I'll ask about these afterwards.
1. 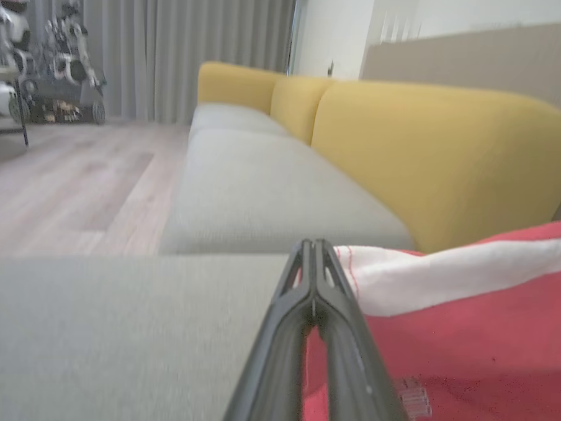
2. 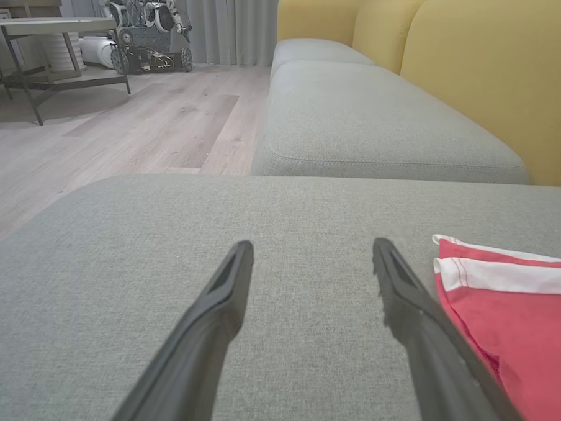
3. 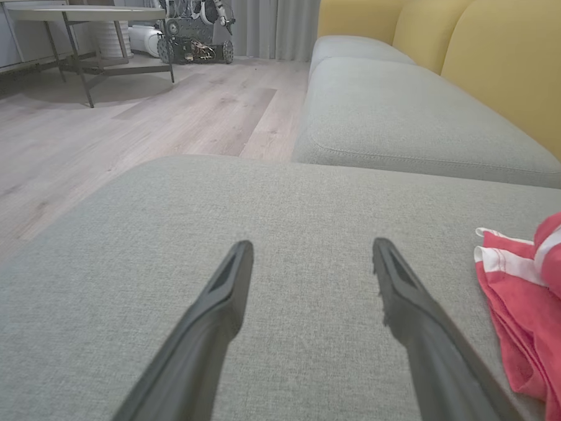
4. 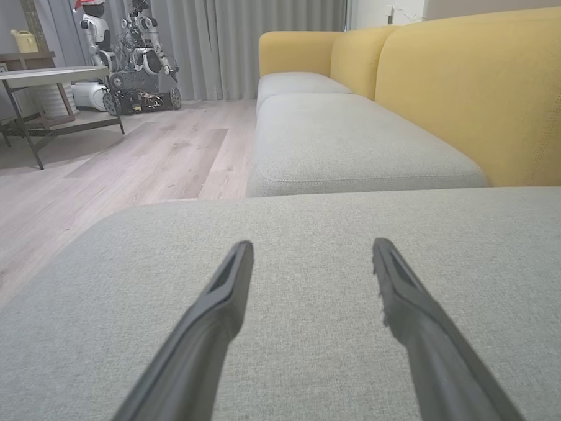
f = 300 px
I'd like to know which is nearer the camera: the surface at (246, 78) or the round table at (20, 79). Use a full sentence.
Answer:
Out of the surface at (246, 78) and the round table at (20, 79), closest to the camera is the round table at (20, 79).
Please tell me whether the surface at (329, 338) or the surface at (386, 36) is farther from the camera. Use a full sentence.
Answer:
Looking at the surface at (329, 338) and the surface at (386, 36), the one further back is the surface at (386, 36).
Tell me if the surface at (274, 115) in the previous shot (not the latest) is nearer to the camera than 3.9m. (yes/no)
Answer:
Yes.
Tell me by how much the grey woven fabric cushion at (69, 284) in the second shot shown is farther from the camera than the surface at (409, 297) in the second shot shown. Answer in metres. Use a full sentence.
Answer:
Along the optical axis, the grey woven fabric cushion at (69, 284) in the second shot shown is offset behind the surface at (409, 297) in the second shot shown by 0.17m.
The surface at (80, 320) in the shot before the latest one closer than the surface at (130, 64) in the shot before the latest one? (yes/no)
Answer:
Yes.
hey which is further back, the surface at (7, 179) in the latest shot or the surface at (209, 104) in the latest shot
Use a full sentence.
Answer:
Of the pair the surface at (7, 179) in the latest shot and the surface at (209, 104) in the latest shot, the one farther out is the surface at (209, 104) in the latest shot.
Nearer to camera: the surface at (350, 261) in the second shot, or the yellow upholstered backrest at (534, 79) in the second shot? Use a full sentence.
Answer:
Comparing the surface at (350, 261) in the second shot and the yellow upholstered backrest at (534, 79) in the second shot, the smaller distance from the camera belongs to the surface at (350, 261) in the second shot.
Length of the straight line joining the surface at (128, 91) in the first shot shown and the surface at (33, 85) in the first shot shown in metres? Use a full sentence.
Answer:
From the surface at (128, 91) in the first shot shown to the surface at (33, 85) in the first shot shown it is 0.87m.
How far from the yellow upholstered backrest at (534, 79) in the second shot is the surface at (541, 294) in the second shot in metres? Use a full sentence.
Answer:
Taking depth into account, the surface at (541, 294) in the second shot and the yellow upholstered backrest at (534, 79) in the second shot are 0.65m apart.
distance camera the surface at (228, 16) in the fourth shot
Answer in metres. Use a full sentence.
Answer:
The distance from the camera to the surface at (228, 16) in the fourth shot is 3.28m.
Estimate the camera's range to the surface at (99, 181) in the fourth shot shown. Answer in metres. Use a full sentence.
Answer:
Relative to the camera, the surface at (99, 181) in the fourth shot shown sits at a depth of 1.55m.
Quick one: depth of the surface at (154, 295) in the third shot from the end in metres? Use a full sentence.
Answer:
The surface at (154, 295) in the third shot from the end has a depth from the camera of 0.23m.
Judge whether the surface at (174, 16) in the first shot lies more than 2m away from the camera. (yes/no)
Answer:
Yes.
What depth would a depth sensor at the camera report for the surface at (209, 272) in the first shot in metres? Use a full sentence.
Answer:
The surface at (209, 272) in the first shot sits 0.39m from the camera.
